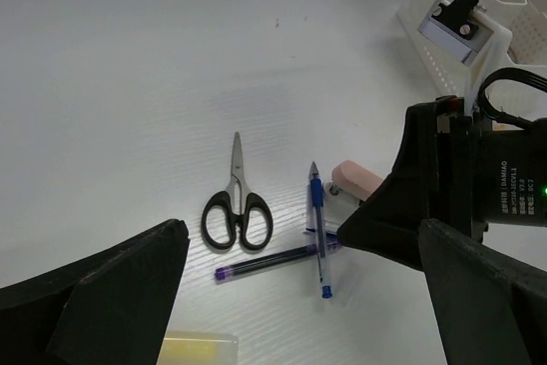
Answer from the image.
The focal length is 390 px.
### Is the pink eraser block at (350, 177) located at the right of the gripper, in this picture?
yes

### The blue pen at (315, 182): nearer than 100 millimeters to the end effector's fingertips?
no

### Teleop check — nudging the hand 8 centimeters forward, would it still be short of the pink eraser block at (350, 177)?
yes

